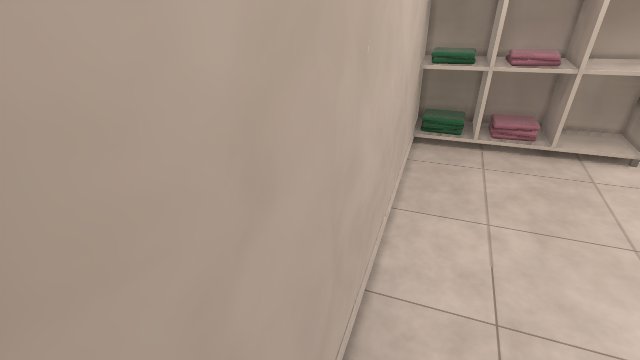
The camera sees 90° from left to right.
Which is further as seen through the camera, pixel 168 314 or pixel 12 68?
pixel 168 314

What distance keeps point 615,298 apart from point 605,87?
1.622 meters

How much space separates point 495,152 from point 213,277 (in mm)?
2411

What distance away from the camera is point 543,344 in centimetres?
110.3

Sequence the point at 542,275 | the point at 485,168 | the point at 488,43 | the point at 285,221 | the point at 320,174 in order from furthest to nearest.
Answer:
the point at 488,43, the point at 485,168, the point at 542,275, the point at 320,174, the point at 285,221

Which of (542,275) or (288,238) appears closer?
(288,238)

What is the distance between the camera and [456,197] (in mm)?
1858

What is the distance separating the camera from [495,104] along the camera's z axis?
245.6 centimetres

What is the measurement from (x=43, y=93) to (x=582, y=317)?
5.265 ft

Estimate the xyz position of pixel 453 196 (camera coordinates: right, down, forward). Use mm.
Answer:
(779, 96, 1867)

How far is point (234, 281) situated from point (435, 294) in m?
1.132

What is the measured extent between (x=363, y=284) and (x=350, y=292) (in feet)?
0.725

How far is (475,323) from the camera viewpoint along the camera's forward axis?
1182 mm

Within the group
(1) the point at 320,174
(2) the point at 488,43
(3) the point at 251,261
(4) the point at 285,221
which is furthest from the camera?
(2) the point at 488,43

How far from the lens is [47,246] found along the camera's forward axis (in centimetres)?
18.6

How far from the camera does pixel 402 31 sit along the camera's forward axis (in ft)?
4.185

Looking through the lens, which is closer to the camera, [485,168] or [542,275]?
[542,275]

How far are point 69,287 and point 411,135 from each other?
2392 mm

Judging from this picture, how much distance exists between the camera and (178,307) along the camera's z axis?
298mm

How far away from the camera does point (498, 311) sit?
4.000ft

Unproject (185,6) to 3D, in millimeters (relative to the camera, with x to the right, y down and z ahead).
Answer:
(-106, -137, 253)

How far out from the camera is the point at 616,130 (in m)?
2.261

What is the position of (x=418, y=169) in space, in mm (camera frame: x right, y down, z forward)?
(661, -71, 2149)
